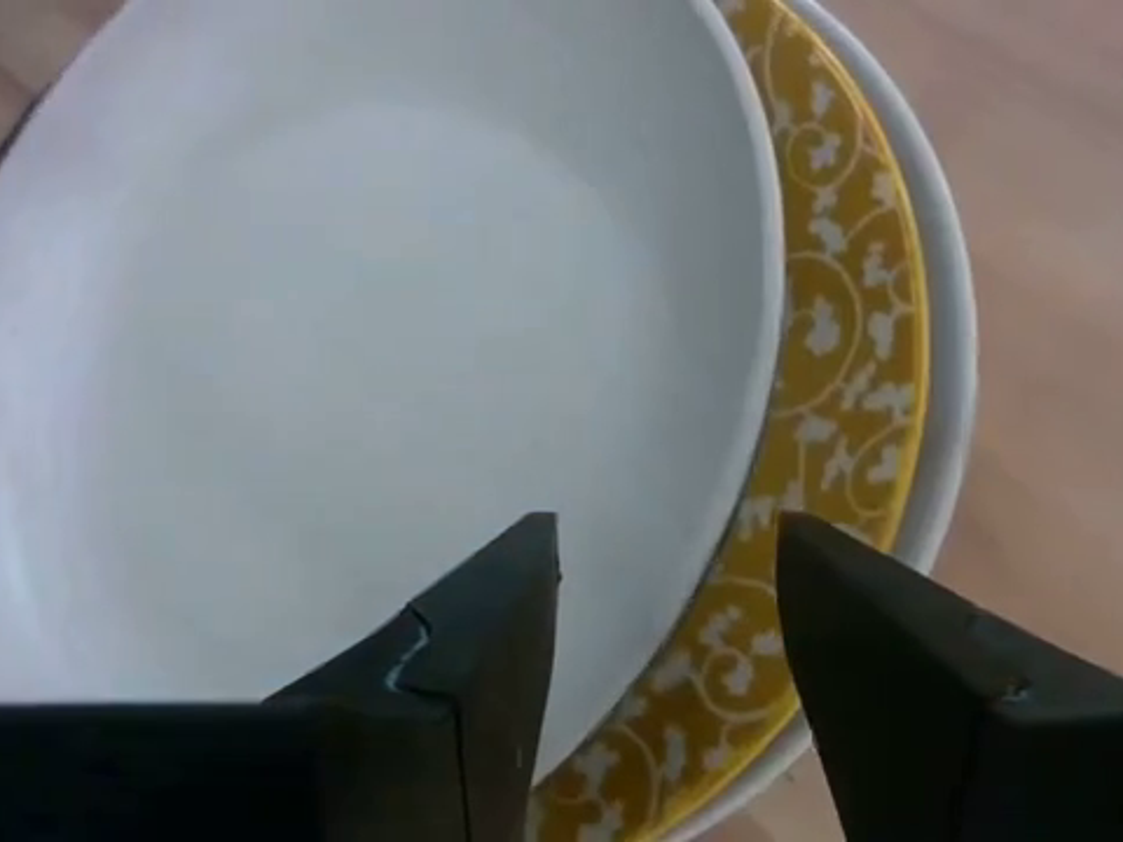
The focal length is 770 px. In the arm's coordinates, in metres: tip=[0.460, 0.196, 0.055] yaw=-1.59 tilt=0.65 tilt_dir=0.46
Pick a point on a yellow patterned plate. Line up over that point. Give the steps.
Yellow patterned plate: pixel (705, 709)
Going straight down, the gripper lands at: (733, 551)
Offset right in the image ≈ -0.004 m
Offset up in the image ≈ -0.026 m
Image right, in the arm's axes = (cos(yaw), sin(yaw)) = (cos(-1.59), sin(-1.59)) = (-0.019, -1.000)
Image up, in the arm's axes = (-sin(yaw), cos(yaw)) = (1.000, -0.019)
Move = offset right × image right + offset up × image up = -0.004 × (-0.019, -1.000) + (-0.026) × (1.000, -0.019) = (-0.026, 0.004) m
Goal = tip + move = (0.460, 0.196) + (-0.026, 0.004) = (0.434, 0.200) m
Length of the move = √((-0.026)² + 0.004²) = 0.026 m
Lined up before the move (within 0.02 m)? 0.026 ≥ 0.02, so no
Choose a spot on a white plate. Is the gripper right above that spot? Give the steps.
White plate: pixel (361, 305)
Going straight down, the gripper lands at: (733, 551)
Offset right in the image ≈ -0.078 m
Offset up in the image ≈ 0.053 m
Image right, in the arm's axes = (cos(yaw), sin(yaw)) = (cos(-1.59), sin(-1.59)) = (-0.019, -1.000)
Image up, in the arm's axes = (-sin(yaw), cos(yaw)) = (1.000, -0.019)
Move = offset right × image right + offset up × image up = -0.078 × (-0.019, -1.000) + 0.053 × (1.000, -0.019) = (0.054, 0.077) m
Goal = tip + move = (0.460, 0.196) + (0.054, 0.077) = (0.514, 0.273) m
Length of the move = √(0.054² + 0.077²) = 0.094 m
Lined up (within 0.02 m)? 0.094 ≥ 0.02, so no
